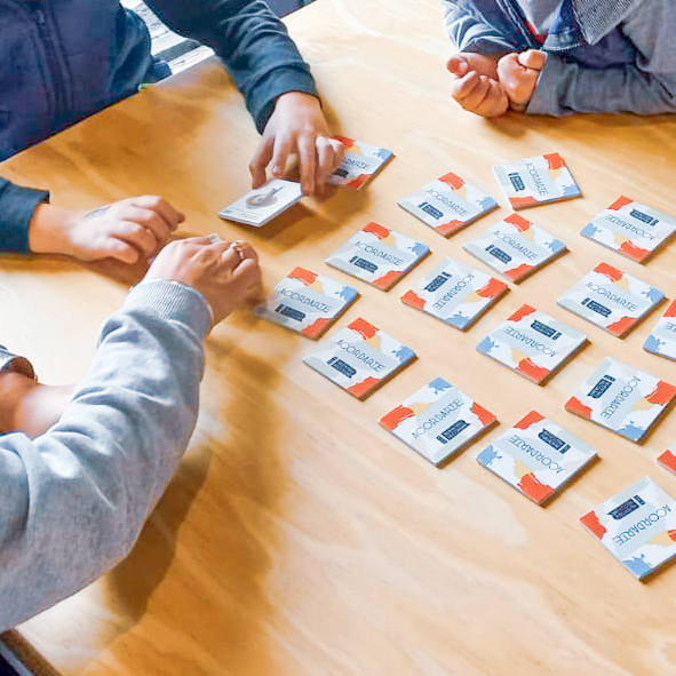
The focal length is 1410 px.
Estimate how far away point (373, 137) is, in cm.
134.3
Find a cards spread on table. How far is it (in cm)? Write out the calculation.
Location: (537, 456)
Endpoints: (477, 456), (595, 456)
Apparent span = 595 - 477 = 118 px
True span ≈ 8.7 cm
Distance from the camera = focal length × true span / apparent span = 1410 × 8.7 / 118 = 104.0 cm
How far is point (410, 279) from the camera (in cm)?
118.8
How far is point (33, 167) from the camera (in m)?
1.367
